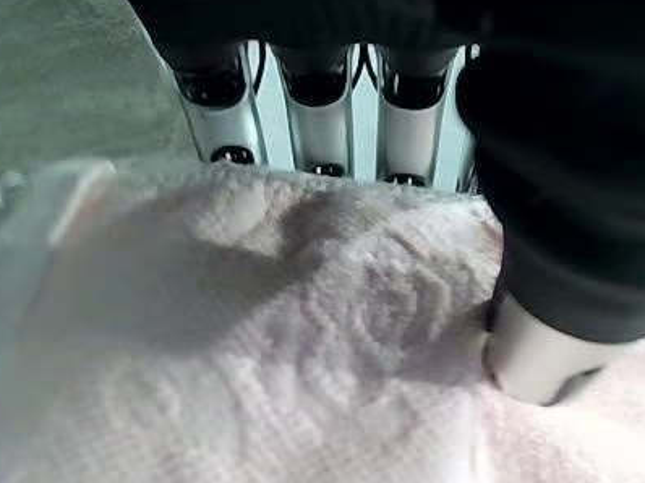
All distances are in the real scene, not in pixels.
1. Now find how far pixel x=123, y=182 is from pixel x=405, y=123.
7.4 centimetres
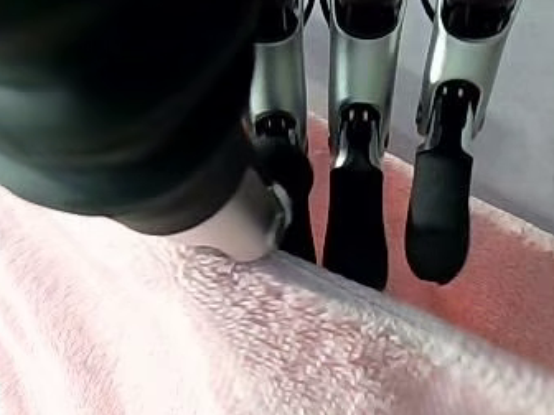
2. Now find how far pixel x=431, y=252 is from pixel x=33, y=186.
9.4 centimetres
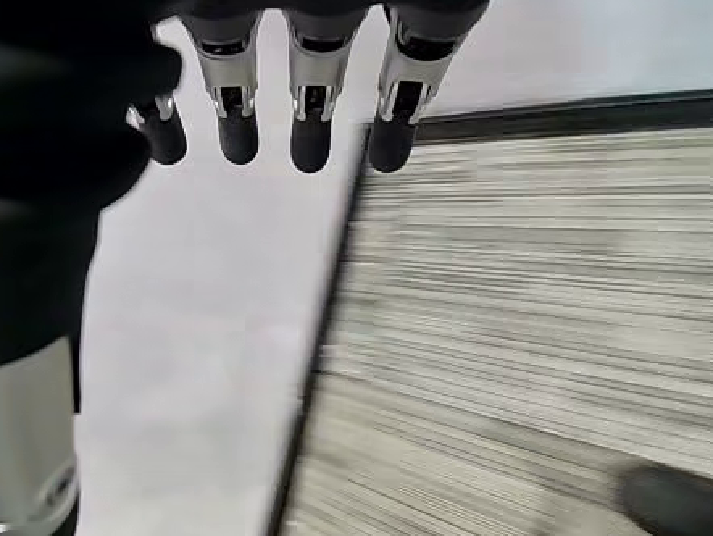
3. Now find how far pixel x=305, y=238 is from pixel x=631, y=171.
43.0 centimetres
